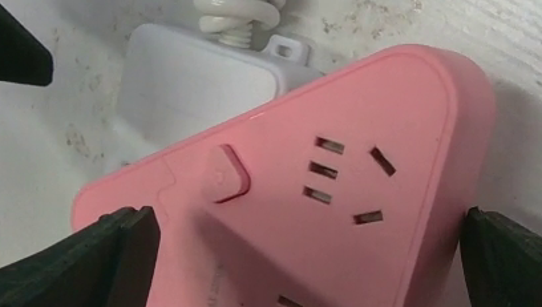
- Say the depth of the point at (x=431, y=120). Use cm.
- about 12.0 centimeters
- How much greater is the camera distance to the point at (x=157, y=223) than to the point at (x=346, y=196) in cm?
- about 2.8 centimeters
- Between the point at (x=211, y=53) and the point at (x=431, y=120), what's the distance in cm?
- about 9.8 centimeters
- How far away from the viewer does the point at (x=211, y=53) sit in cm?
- about 19.8 centimeters
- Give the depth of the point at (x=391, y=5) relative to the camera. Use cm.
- about 18.9 centimeters
